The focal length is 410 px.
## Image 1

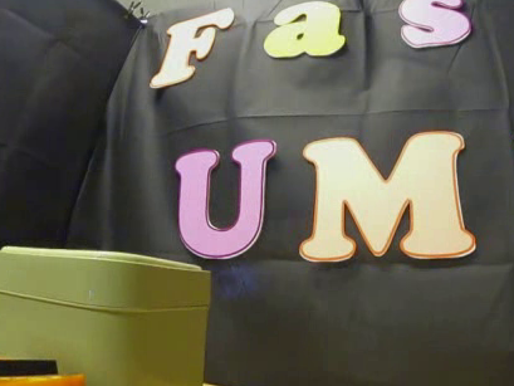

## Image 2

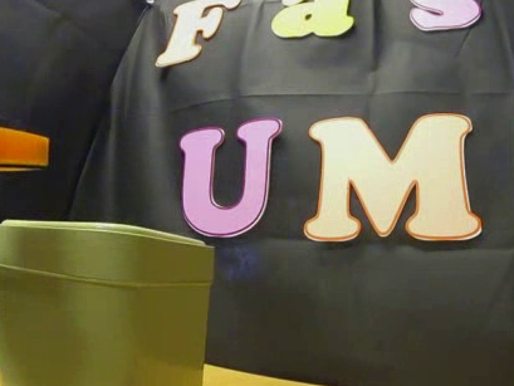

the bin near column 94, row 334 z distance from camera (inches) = 11.4
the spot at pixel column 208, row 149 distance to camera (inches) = 40.2
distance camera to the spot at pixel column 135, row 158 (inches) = 44.3
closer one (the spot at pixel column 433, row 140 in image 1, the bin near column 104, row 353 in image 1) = bin near column 104, row 353 in image 1
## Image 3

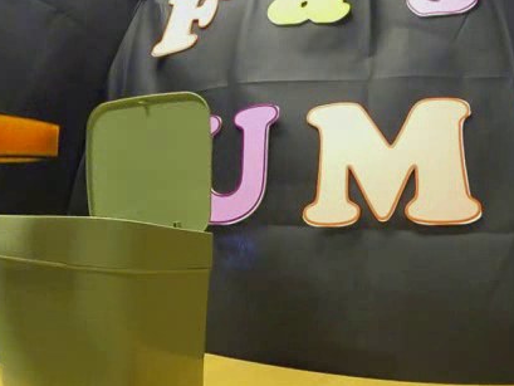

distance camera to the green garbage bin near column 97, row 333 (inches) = 11.4
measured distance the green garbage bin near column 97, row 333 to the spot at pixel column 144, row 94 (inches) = 41.2
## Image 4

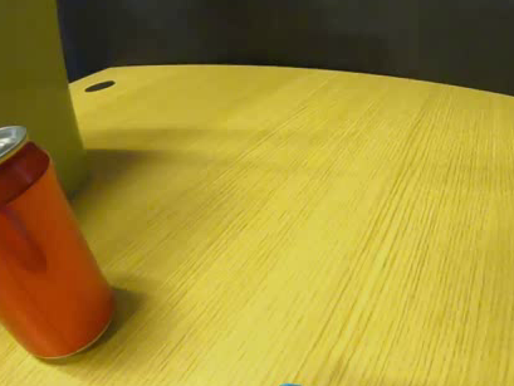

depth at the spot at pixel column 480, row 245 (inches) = 8.0
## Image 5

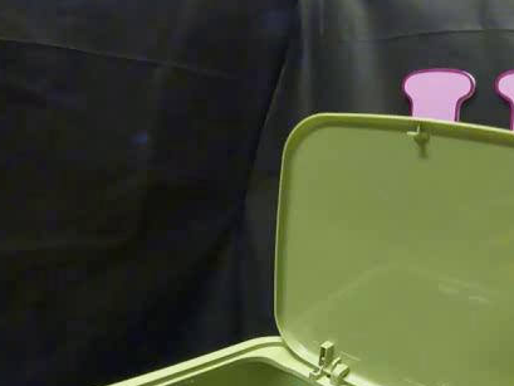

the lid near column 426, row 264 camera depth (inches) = 7.9
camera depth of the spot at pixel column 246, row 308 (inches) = 36.5
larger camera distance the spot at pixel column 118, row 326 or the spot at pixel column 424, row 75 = spot at pixel column 118, row 326
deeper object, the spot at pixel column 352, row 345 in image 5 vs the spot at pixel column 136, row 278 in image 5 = spot at pixel column 136, row 278 in image 5
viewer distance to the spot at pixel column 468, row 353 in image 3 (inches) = 23.8
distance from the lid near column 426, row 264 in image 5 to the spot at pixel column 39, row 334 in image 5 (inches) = 29.6
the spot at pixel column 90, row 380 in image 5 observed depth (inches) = 28.4
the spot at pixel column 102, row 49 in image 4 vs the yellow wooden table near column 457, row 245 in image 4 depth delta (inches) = 22.4
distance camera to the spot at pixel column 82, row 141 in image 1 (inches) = 47.8
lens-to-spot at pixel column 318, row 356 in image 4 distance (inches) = 6.1
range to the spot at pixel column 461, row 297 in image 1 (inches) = 25.8
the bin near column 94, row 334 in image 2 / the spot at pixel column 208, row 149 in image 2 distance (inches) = 30.5
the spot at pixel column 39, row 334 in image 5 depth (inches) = 26.0
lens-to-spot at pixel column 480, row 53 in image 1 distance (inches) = 34.3
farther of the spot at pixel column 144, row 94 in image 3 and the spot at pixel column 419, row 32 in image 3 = spot at pixel column 144, row 94 in image 3
